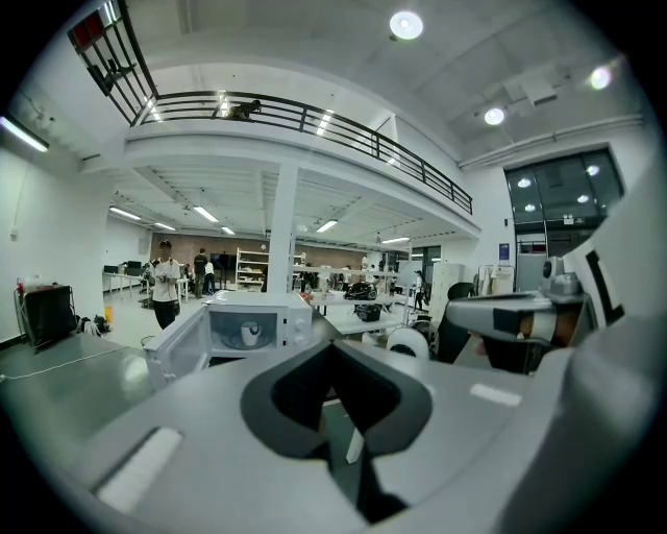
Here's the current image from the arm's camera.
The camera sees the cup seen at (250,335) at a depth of 1.9 ft.
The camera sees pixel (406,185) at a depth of 7.1 ft.
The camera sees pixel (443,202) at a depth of 8.3 ft.
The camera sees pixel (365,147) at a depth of 7.2 ft.
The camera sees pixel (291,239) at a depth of 5.5 ft.
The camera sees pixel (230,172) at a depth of 6.5 ft.
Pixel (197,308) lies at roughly 1.4 ft from the camera.
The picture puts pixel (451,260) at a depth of 14.2 ft.
